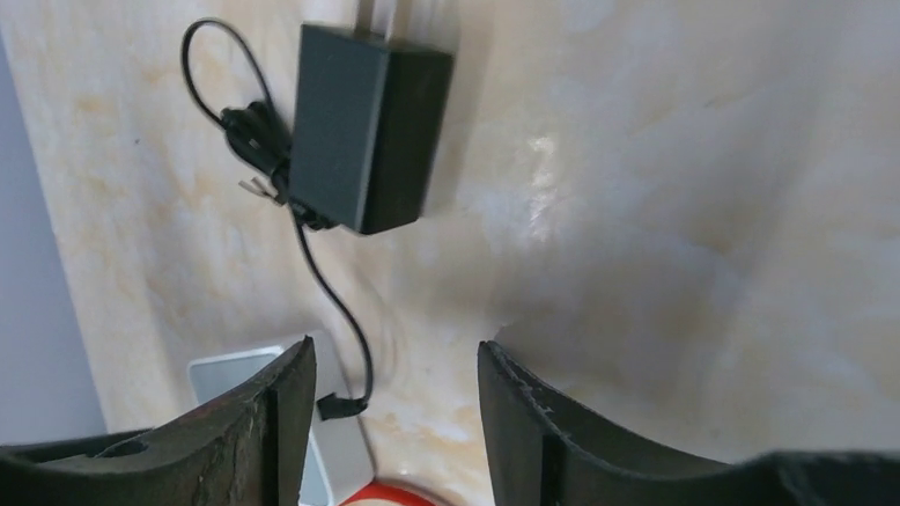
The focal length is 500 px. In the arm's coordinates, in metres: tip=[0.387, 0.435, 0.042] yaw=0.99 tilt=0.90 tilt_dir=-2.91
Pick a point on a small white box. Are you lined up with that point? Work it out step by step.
Small white box: at (339, 471)
Going straight down, the gripper lands at: (438, 331)
Offset right in the picture ~ -0.038 m
Offset up in the picture ~ -0.067 m
Picture right, in the arm's axes = (cos(yaw), sin(yaw)) = (cos(0.99), sin(0.99)) = (0.549, 0.836)
Picture up, in the arm's axes = (-sin(yaw), cos(yaw)) = (-0.836, 0.549)
Move = offset right * picture right + offset up * picture up = -0.038 * (0.549, 0.836) + (-0.067) * (-0.836, 0.549) = (0.035, -0.069) m
Target = tip + move = (0.387, 0.435) + (0.035, -0.069) = (0.422, 0.366) m
Length of the move = sqrt(0.035**2 + (-0.069)**2) = 0.077 m
Lined up (within 0.02 m)? 0.077 >= 0.02, so no
